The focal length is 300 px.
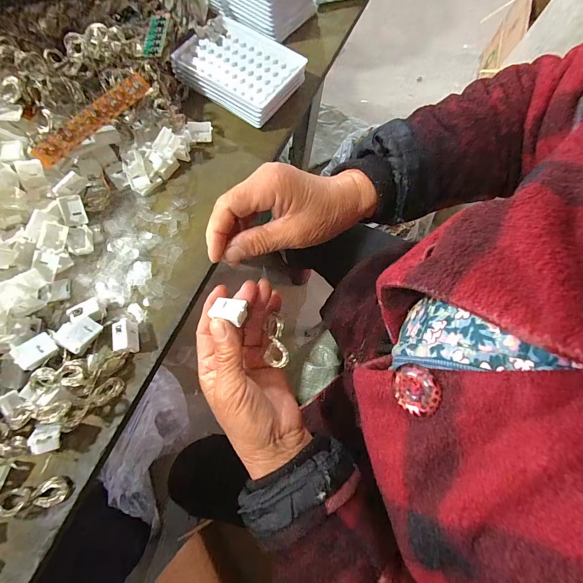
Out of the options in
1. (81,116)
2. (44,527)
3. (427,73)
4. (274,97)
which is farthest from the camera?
(427,73)

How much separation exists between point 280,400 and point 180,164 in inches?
10.49

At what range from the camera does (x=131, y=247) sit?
289 mm

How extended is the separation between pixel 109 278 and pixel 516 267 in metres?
0.306

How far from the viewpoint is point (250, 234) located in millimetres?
228

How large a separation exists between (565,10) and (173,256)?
1075 mm

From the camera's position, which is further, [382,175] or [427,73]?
[427,73]

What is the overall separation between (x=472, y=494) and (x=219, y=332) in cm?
16.8

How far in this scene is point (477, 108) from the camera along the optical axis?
0.837 ft

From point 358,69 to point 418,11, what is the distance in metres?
0.427

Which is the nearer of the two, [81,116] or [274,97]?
[81,116]

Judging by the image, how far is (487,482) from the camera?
0.410ft

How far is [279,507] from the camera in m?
0.211

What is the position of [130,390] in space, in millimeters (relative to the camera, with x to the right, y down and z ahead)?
(-140, 84, 257)

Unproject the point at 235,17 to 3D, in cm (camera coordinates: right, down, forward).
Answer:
(-7.5, -36.1, 38.4)

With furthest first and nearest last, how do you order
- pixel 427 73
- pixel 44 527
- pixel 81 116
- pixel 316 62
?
pixel 427 73
pixel 316 62
pixel 81 116
pixel 44 527

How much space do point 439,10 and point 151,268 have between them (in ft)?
6.182

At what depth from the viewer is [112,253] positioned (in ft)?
0.938

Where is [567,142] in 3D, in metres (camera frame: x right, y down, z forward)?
(0.155, -0.085, 0.180)

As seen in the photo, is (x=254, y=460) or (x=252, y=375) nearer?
(x=254, y=460)

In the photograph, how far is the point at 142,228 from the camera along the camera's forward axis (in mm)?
299

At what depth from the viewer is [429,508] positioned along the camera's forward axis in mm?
147

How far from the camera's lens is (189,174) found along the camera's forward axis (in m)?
0.324
